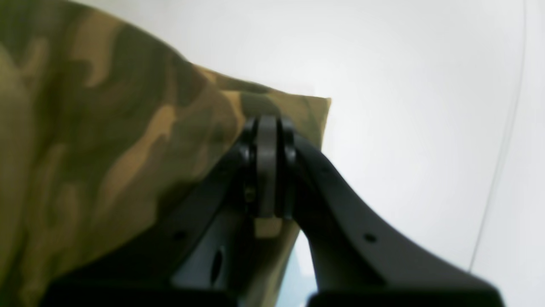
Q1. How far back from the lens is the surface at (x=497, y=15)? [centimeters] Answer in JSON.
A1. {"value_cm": 15.2}

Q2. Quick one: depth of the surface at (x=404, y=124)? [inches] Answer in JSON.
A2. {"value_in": 5.8}

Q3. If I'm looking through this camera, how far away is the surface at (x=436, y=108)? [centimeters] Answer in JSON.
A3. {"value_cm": 14.9}

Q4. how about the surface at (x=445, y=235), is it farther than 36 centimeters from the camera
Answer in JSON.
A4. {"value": false}

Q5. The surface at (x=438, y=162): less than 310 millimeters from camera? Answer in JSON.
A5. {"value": true}

